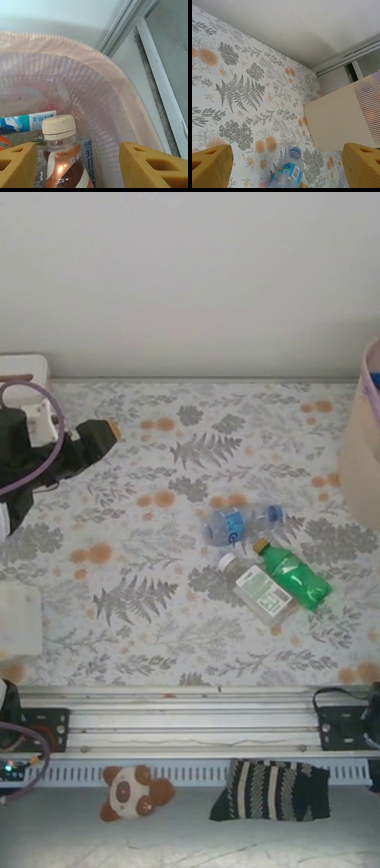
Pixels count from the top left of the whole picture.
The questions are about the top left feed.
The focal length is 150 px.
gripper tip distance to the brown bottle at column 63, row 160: 2.1 in.
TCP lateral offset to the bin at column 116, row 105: Right: 1.5 in.
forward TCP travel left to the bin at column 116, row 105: 2.4 in.
